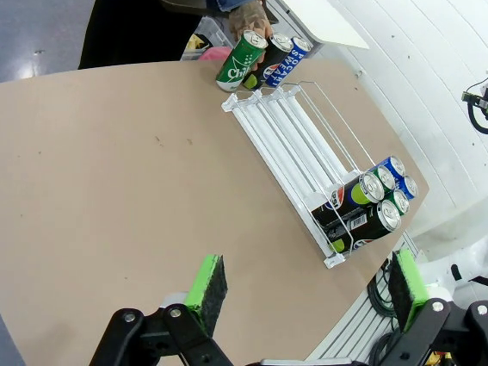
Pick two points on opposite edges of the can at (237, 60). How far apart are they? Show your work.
Real size ≈ 4.7 cm
Opposite edges: (229, 55), (250, 68)
Apparent size = √((250 - 229)² + (68 - 55)²) = 25 px
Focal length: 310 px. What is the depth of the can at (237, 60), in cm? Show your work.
Distance from the camera = focal length × real size / apparent size = 310 × 4.7 / 25 = 58.3 cm
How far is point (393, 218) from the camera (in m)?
0.482
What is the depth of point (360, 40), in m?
1.483
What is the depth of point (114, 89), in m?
0.472
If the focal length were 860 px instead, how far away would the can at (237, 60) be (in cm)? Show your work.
Distance from the camera = focal length × real size / apparent size = 860 × 4.7 / 25 = 161.7 cm
